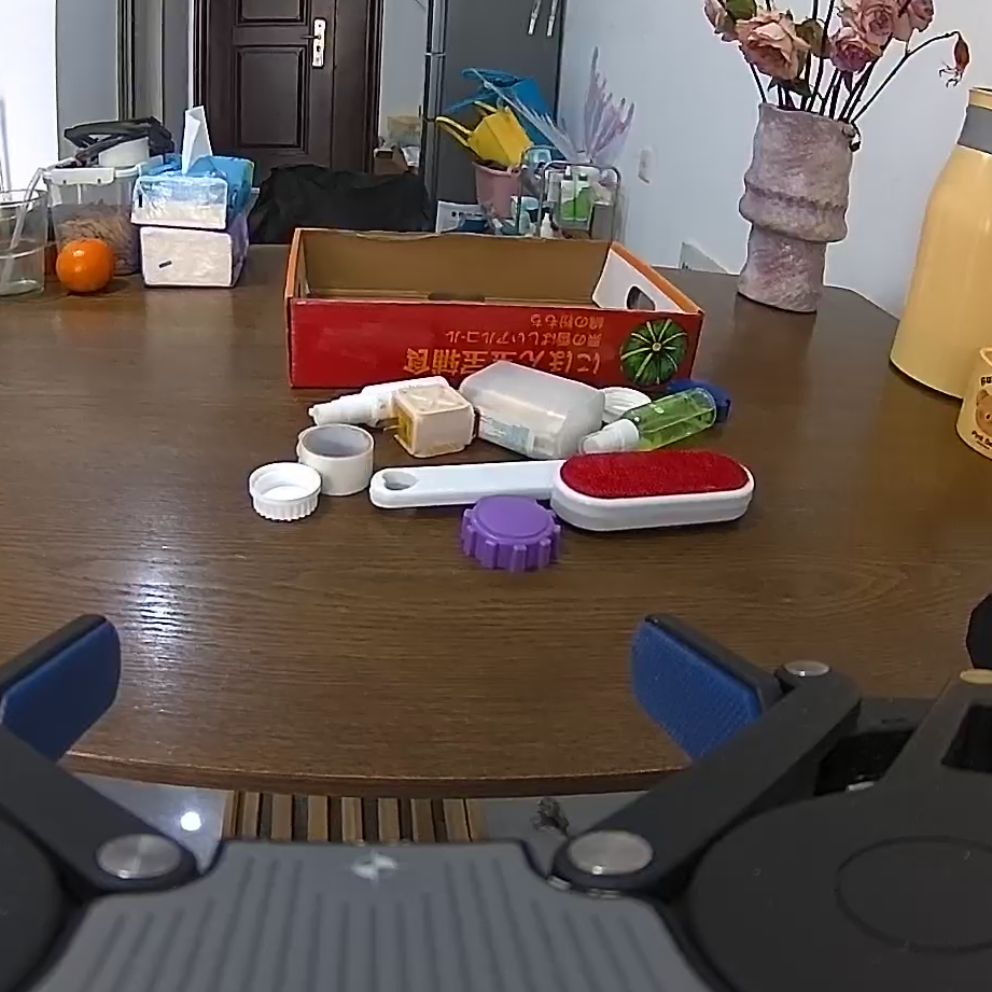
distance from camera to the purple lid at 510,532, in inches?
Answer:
It's roughly 16.6in from the lens.
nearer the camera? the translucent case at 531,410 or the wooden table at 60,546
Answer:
The wooden table is nearer the lens.
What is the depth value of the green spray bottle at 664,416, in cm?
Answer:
Close to 53.6cm.
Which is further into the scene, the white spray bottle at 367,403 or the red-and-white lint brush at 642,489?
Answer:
The white spray bottle is further.
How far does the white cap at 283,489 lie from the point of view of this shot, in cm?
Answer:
About 46.9cm from the camera.
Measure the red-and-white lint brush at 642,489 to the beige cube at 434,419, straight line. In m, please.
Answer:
Around 0.142m, point to point.
